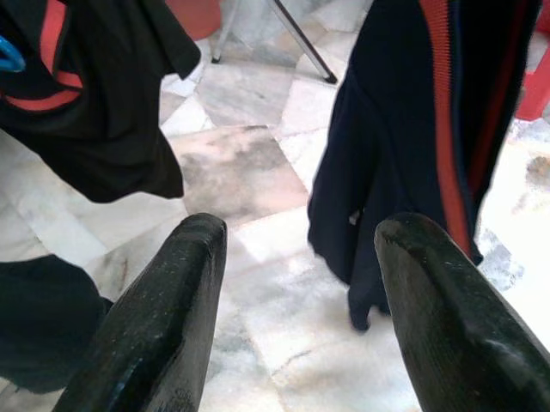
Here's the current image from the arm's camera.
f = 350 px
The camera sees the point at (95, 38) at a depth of 41.3 cm.
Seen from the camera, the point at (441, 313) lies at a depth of 6.4 cm.
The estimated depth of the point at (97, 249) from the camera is 92.5 cm.
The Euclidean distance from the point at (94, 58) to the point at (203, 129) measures 63.5 cm.
